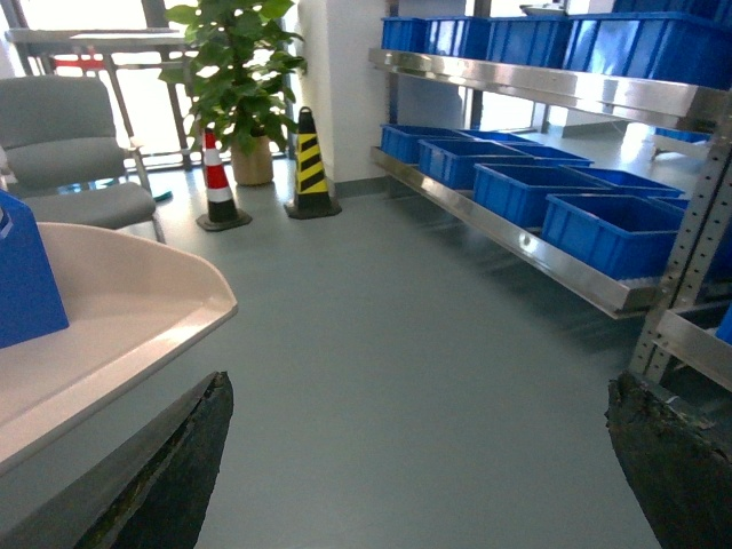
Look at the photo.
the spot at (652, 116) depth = 1.197 metres.
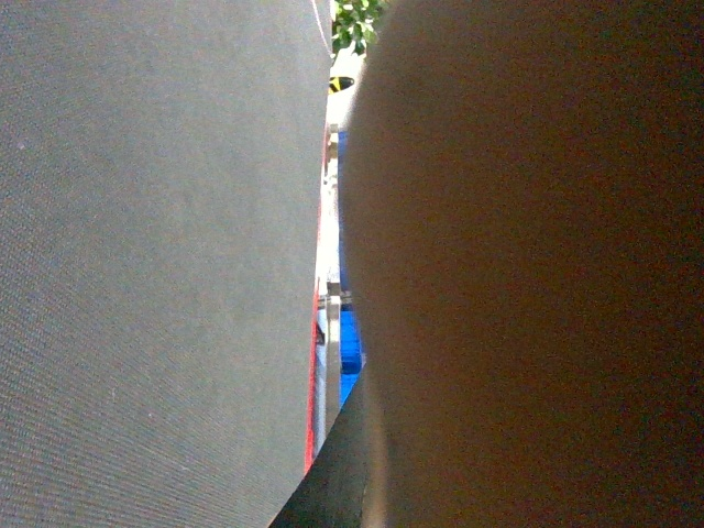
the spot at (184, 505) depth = 0.278 metres.
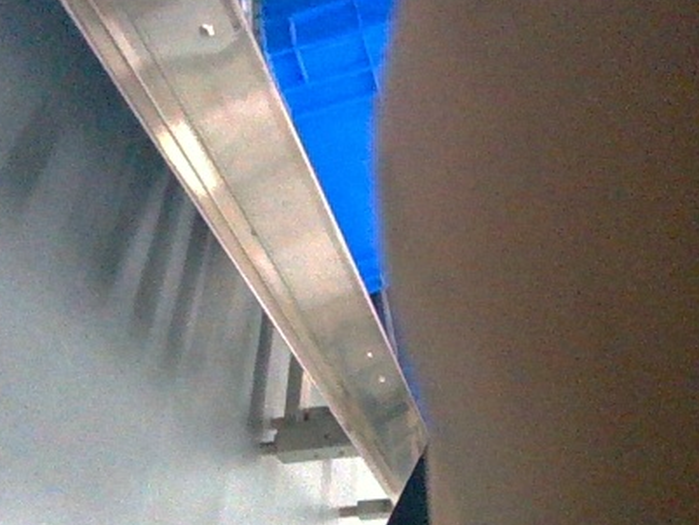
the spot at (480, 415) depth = 0.064 metres.
